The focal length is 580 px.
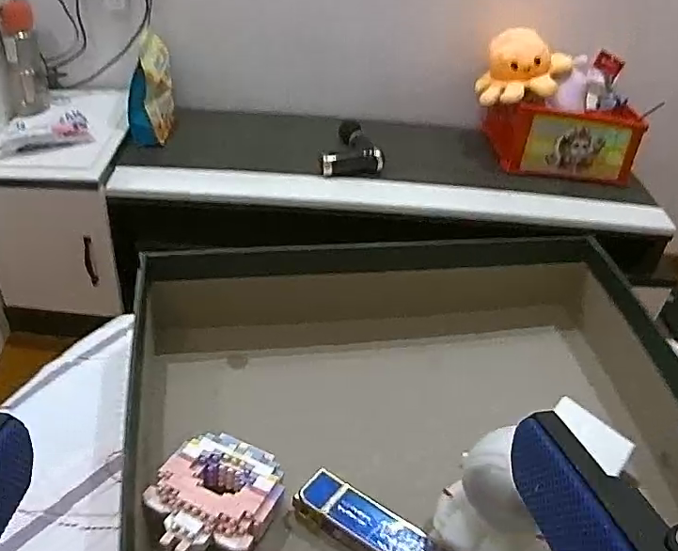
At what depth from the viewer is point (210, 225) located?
1057mm

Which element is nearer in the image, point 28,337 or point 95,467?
point 95,467

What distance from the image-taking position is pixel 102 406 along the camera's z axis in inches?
11.19

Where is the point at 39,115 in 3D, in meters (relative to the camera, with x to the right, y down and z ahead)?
(-0.637, -0.345, 1.094)

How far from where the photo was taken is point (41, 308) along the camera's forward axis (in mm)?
1169

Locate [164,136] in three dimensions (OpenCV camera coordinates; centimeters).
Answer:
(-36.0, -28.8, 114.1)

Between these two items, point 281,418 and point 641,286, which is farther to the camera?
point 641,286

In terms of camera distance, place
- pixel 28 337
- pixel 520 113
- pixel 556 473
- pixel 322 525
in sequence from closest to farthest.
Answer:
1. pixel 556 473
2. pixel 322 525
3. pixel 520 113
4. pixel 28 337

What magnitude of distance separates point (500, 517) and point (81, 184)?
3.158 ft

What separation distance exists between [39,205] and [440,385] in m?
0.94

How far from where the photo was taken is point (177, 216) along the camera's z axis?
41.17 inches

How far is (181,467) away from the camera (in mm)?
233

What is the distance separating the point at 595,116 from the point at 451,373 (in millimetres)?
996

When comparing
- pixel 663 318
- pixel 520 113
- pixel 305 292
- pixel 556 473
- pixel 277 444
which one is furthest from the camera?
pixel 663 318

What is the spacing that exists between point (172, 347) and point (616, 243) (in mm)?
1075

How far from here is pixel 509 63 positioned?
43.09 inches

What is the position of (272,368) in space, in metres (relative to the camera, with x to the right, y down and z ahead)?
(-0.036, 0.052, 0.318)

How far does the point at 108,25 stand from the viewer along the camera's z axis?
3.698 feet

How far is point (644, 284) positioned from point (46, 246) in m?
1.27

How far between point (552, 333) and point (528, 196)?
0.82 metres

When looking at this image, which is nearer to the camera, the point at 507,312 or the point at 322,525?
the point at 322,525

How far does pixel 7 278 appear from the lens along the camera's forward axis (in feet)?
3.63

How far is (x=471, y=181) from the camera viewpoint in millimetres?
1134
